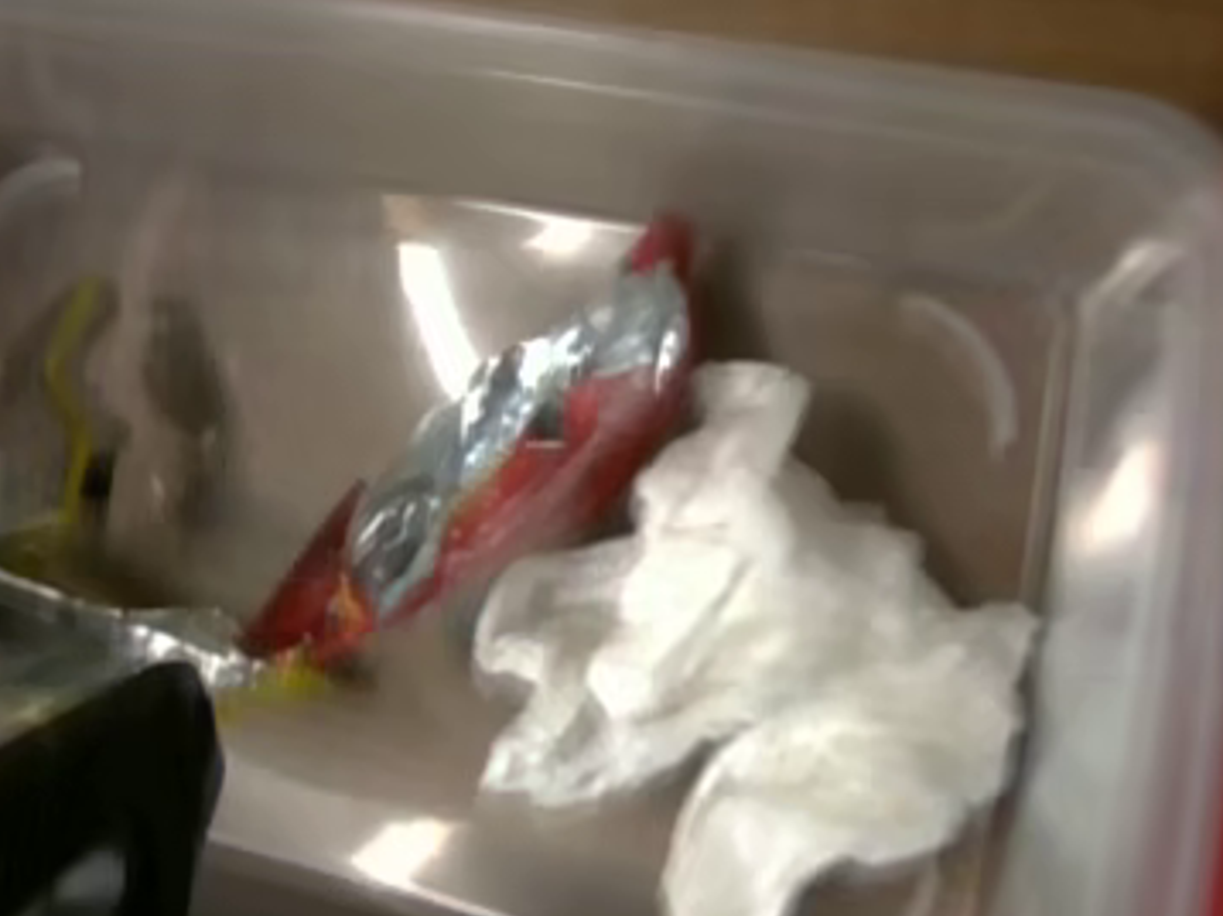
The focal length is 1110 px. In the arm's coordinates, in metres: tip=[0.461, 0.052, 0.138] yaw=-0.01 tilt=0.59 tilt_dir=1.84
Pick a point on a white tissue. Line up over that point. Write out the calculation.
White tissue: at (749, 630)
Spot straight below the gripper: (868, 568)
Error right in the picture ≈ -0.021 m
Error up in the picture ≈ -0.011 m
Picture right, in the arm's axes = (cos(yaw), sin(yaw)) = (cos(-0.01), sin(-0.01)) = (1.000, -0.010)
Picture up, in the arm's axes = (-sin(yaw), cos(yaw)) = (0.010, 1.000)
Move = error right * picture right + error up * picture up = -0.021 * (1.000, -0.010) + (-0.011) * (0.010, 1.000) = (-0.021, -0.011) m
Target = tip + move = (0.461, 0.052) + (-0.021, -0.011) = (0.440, 0.041) m
Length of the move = sqrt((-0.021)^2 + (-0.011)^2) = 0.024 m
Lined up already (within 0.02 m)? 0.024 >= 0.02, so no
